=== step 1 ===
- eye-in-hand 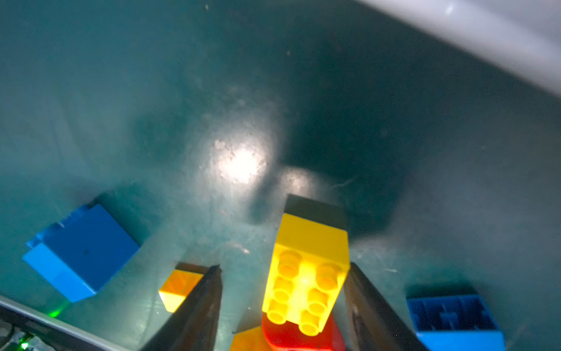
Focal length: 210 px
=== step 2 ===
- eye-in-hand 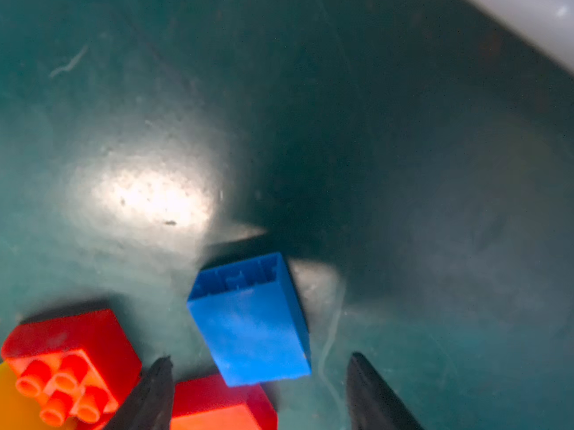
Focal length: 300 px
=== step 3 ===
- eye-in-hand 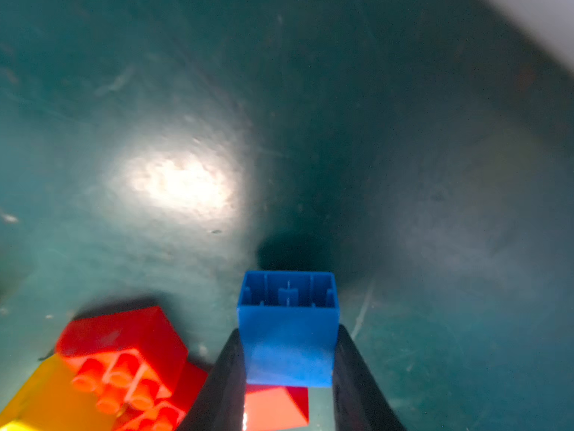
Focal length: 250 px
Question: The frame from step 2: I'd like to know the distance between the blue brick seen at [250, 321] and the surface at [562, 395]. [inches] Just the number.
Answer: 5.1

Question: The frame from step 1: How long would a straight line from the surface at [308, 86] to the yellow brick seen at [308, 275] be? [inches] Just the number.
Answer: 2.8

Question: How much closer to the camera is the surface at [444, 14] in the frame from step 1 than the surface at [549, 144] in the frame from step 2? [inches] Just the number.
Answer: 1.2

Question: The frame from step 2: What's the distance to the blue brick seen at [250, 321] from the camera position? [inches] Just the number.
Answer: 3.7

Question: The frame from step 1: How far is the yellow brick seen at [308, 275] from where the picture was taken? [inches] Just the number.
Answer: 3.5

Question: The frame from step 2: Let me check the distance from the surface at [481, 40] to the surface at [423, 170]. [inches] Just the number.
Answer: 1.3

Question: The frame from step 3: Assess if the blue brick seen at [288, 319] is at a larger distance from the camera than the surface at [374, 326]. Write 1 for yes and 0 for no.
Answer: 0

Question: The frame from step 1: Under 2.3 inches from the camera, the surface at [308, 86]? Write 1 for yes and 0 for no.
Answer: 0

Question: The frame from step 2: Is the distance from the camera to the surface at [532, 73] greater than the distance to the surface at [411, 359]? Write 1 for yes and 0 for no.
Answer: 0

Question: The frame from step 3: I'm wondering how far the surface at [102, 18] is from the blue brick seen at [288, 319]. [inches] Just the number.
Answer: 3.7

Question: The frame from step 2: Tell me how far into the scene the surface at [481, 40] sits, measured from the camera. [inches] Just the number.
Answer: 3.2

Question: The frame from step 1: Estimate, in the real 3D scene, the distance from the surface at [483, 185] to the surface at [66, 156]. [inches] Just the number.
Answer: 8.4

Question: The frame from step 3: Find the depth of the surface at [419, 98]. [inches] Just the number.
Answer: 2.8

